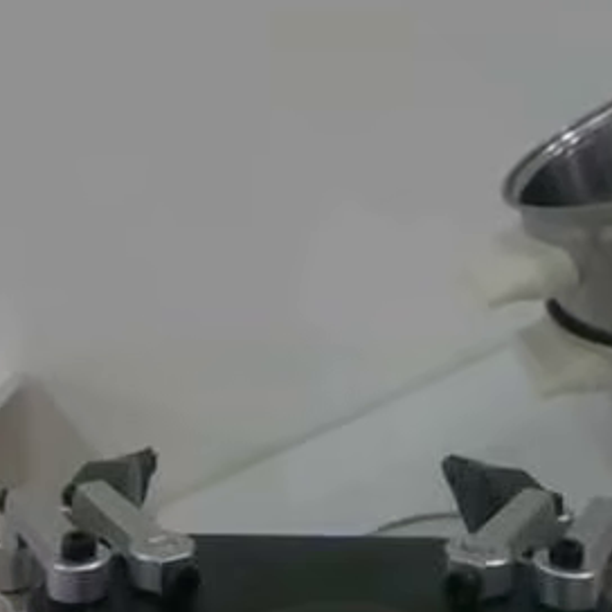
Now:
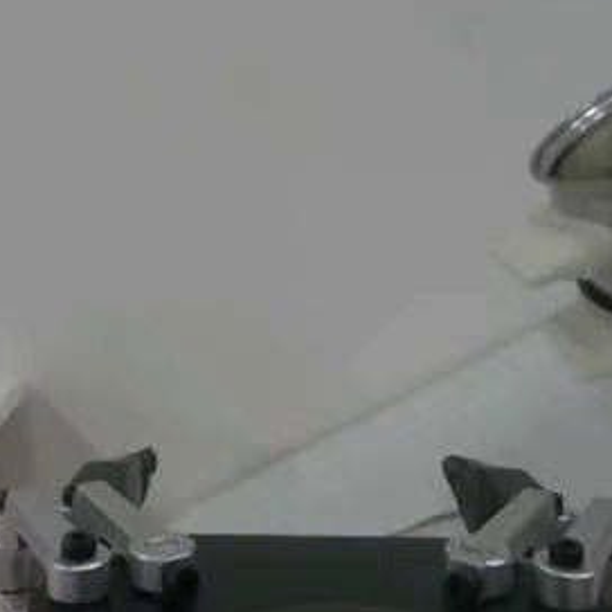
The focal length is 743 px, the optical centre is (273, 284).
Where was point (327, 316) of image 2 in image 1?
[317, 319]
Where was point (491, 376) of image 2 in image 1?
[474, 385]
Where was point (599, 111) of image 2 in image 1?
[574, 136]
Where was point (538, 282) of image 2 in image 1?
[501, 302]
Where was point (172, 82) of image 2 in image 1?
[174, 87]
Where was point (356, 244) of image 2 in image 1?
[348, 250]
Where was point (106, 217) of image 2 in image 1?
[107, 215]
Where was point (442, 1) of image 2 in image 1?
[439, 17]
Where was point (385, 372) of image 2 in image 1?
[372, 376]
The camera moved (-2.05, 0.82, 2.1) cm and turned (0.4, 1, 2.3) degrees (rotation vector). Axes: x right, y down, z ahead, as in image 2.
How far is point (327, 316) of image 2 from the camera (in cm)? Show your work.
Match in image 1: (317, 319)
Lens distortion: small
With the camera's turn undone = (317, 319) rotated by (-0.4, -1, -2.3) degrees = (305, 323)
Disparity in x = 305 - 327 = -22 px
Pixels from centre = 305 - 273 = 32 px
Depth = (focal length * move right - pixels from centre * move ahead) / disparity = (743 * (-2.05) - 32 * 2.1) / (-22) = (-1523.15 - 67.2) / (-22) = -1590.35 / (-22) = 72.3 cm
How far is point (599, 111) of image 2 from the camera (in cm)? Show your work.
Match in image 1: (574, 136)
Lens distortion: small
With the camera's turn undone = (574, 136) rotated by (-0.4, -1, -2.3) degrees = (553, 131)
Disparity in x = 553 - 599 = -46 px
Pixels from centre = 553 - 273 = 280 px
Depth = (focal length * move right - pixels from centre * move ahead) / disparity = (743 * (-2.05) - 280 * 2.1) / (-46) = (-1523.15 - 588) / (-46) = -2111.15 / (-46) = 45.9 cm
